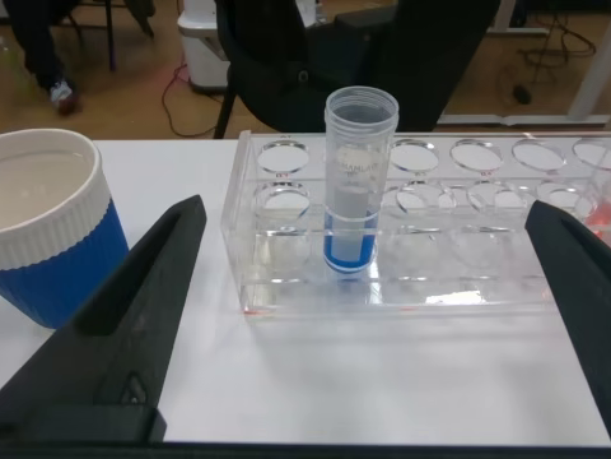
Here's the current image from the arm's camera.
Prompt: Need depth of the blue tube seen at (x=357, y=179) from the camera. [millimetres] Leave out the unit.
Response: 175

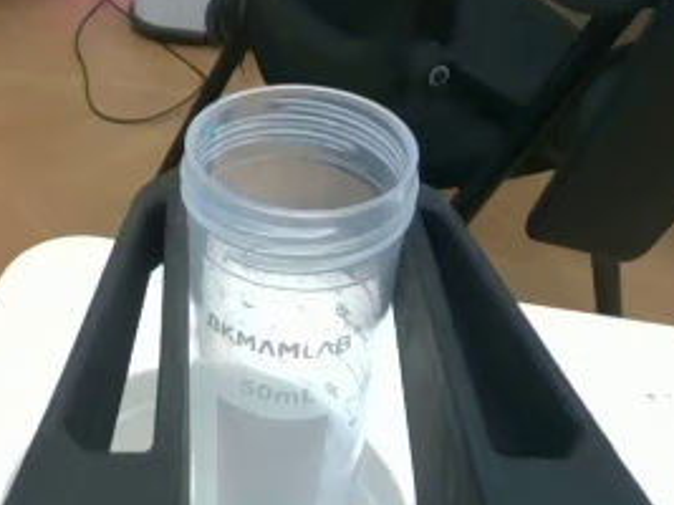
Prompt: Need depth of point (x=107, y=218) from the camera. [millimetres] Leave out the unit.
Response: 1352

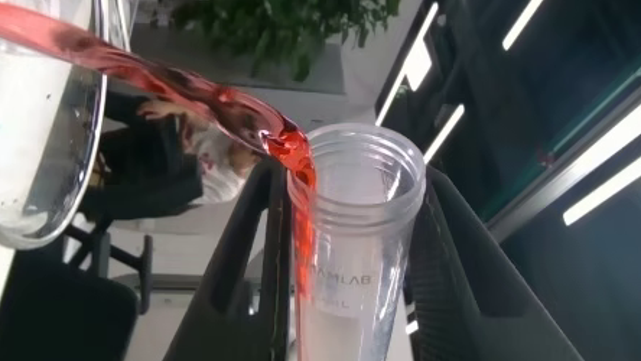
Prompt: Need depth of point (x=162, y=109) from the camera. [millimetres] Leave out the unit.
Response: 2146

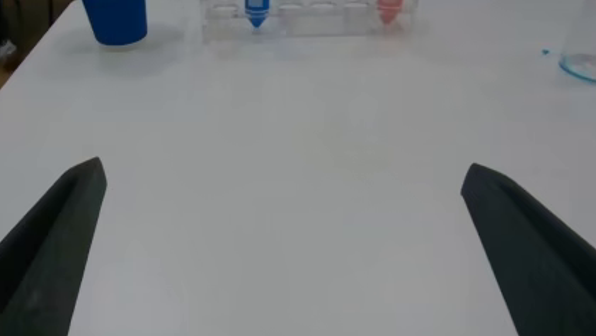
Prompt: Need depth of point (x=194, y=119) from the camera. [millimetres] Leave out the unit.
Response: 396

